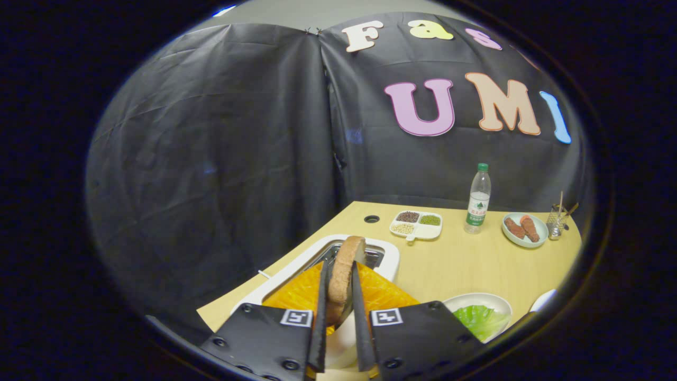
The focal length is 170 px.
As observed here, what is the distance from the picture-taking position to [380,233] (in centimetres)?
53.2

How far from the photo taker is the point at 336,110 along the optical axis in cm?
87.9

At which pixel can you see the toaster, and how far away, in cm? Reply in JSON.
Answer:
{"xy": [389, 259], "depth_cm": 18.9}

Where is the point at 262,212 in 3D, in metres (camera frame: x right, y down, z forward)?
(-0.332, 0.073, 0.656)

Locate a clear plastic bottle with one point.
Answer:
(478, 198)

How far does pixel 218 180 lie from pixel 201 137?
0.652 feet

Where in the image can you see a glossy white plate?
(478,300)

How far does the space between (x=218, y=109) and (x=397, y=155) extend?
33.65 inches

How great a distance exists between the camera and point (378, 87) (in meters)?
0.735

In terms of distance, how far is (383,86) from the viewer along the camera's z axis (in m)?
0.721

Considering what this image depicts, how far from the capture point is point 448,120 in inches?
24.43

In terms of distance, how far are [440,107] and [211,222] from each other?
1.112 metres

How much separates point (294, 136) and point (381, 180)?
514 mm

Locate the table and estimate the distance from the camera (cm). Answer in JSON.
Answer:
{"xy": [465, 270], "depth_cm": 30.3}

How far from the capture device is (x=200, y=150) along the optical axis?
430 mm

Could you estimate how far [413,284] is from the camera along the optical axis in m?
0.308

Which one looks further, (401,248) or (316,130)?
(316,130)

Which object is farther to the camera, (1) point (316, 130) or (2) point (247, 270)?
(1) point (316, 130)

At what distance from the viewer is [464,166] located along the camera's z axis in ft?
2.147

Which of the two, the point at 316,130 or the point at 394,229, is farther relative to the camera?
the point at 316,130

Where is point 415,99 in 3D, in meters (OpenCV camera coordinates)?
(0.354, -0.549, 0.667)
